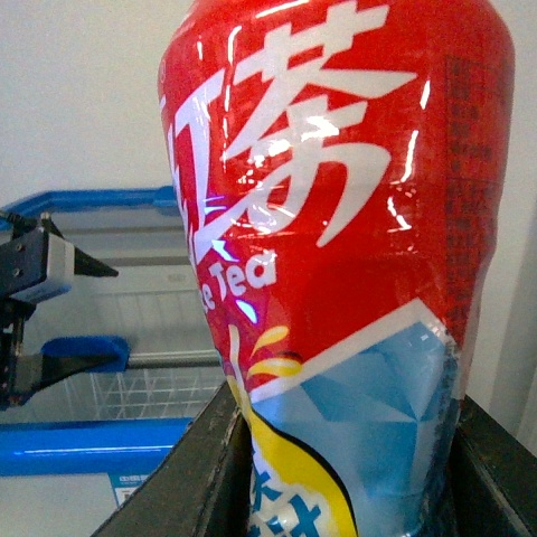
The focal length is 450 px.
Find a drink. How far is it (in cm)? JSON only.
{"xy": [336, 131], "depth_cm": 6.1}
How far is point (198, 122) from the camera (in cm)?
6.8
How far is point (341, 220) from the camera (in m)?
0.061
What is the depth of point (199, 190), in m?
0.069
